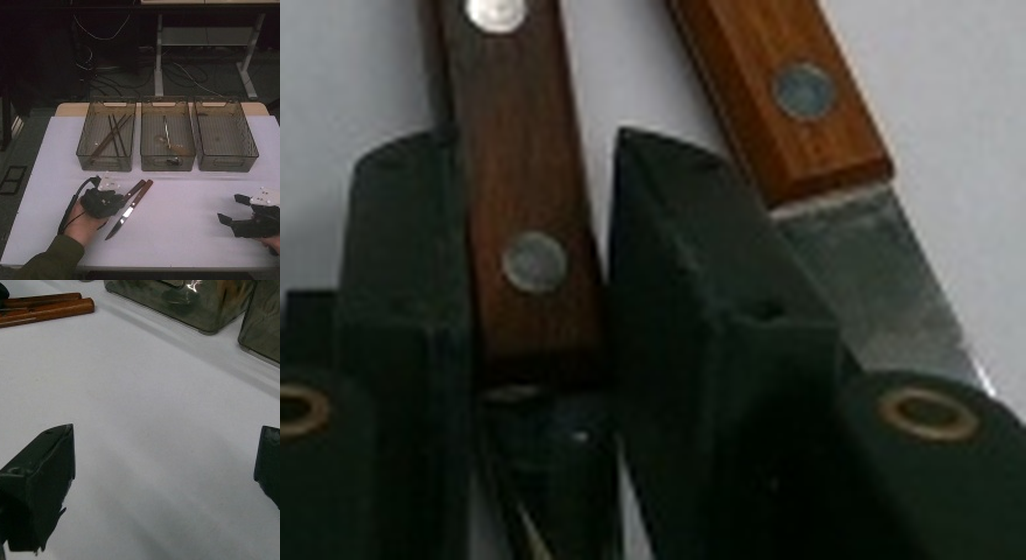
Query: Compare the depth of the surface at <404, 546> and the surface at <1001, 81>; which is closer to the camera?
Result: the surface at <404, 546>
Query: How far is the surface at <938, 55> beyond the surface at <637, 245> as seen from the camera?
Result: approx. 4 centimetres
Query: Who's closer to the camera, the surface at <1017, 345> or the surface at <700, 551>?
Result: the surface at <700, 551>
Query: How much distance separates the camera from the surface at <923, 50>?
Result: approx. 13 centimetres
